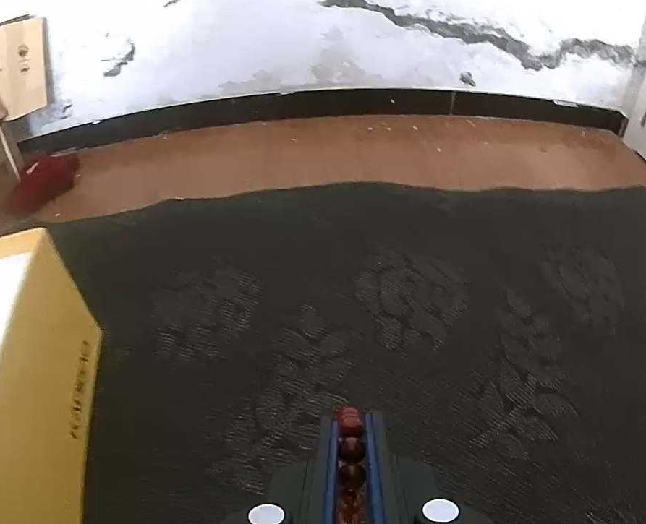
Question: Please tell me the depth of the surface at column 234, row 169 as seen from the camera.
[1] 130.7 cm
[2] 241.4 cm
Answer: 1

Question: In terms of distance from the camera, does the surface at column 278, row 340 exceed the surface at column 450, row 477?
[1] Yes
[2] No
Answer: 1

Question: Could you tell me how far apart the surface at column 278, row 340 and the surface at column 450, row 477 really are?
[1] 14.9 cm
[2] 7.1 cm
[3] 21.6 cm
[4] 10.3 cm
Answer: 1

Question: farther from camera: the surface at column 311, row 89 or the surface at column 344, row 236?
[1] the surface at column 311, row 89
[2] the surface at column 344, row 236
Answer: 1

